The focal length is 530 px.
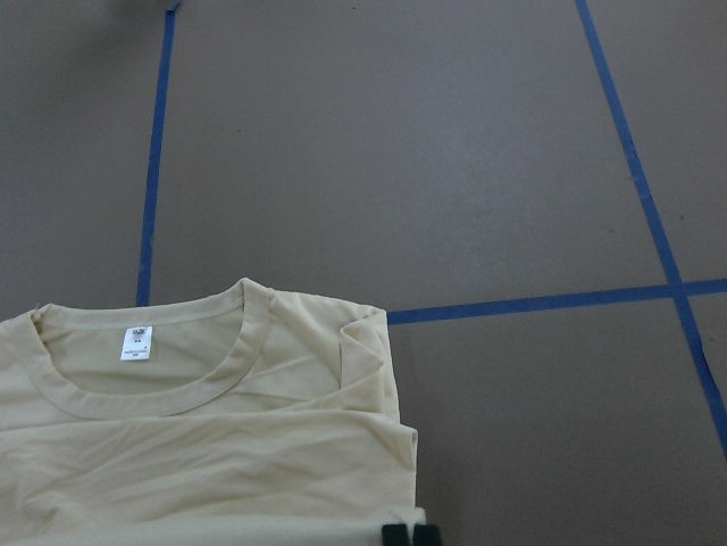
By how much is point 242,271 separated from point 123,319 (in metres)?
0.093

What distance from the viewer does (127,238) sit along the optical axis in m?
0.427

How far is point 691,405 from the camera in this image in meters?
0.344

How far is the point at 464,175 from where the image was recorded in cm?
42.9

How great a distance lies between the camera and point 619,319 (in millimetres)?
371

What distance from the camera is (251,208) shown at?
0.429 m

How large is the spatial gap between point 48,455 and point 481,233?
33.9cm

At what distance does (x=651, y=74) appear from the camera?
45.8 cm

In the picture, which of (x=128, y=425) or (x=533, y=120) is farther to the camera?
(x=533, y=120)

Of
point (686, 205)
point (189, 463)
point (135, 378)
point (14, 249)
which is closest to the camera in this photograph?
point (189, 463)

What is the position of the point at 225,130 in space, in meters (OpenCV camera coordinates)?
(-0.123, -0.125, 0.464)

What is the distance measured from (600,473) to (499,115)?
0.290m

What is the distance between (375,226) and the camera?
414 millimetres

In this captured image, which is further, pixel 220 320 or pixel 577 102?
pixel 577 102

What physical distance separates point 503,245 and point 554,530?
0.196 m

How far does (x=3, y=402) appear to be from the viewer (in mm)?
363

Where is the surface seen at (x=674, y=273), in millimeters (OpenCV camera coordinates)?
(225, 2, 382)

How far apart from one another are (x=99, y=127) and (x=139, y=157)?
0.183 feet

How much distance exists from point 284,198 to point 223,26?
8.47 inches

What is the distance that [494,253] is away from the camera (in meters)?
0.398

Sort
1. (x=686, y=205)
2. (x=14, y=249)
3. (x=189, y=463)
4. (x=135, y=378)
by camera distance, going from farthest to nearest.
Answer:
(x=14, y=249)
(x=686, y=205)
(x=135, y=378)
(x=189, y=463)

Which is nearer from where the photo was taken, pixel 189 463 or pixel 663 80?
pixel 189 463

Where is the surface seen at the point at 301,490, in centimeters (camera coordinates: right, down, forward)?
(-4.1, 14.1, 33.9)
